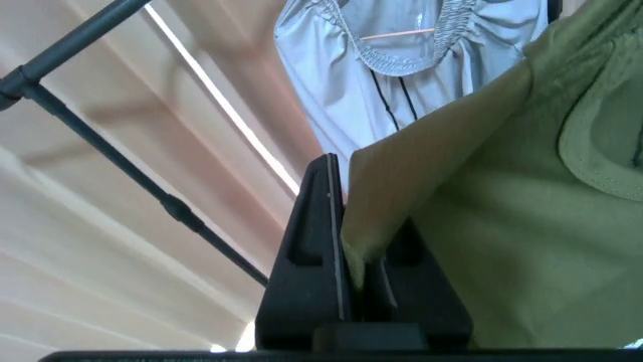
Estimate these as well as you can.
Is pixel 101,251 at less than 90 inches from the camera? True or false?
true

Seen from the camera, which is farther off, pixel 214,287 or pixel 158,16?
pixel 214,287

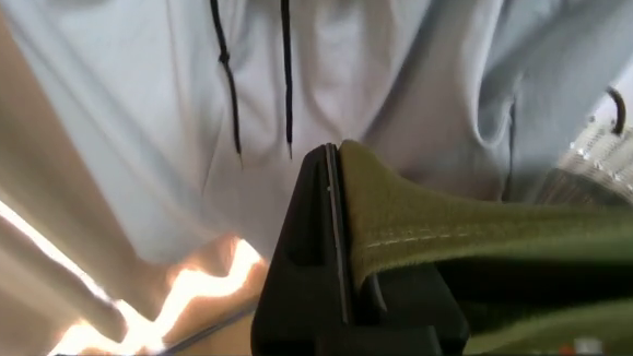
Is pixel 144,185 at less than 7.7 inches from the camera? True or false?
false

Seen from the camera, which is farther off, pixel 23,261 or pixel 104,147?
pixel 23,261

